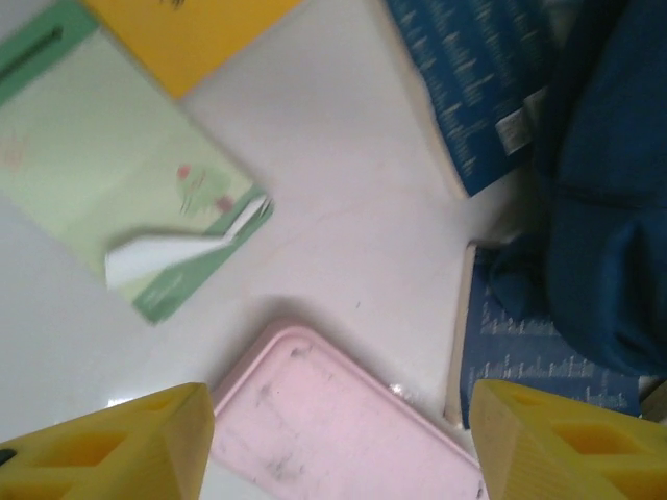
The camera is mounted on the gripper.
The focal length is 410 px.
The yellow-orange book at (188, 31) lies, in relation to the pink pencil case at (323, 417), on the left side of it in the image.
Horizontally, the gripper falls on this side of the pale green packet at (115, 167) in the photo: right
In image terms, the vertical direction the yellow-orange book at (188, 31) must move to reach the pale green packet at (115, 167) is down.
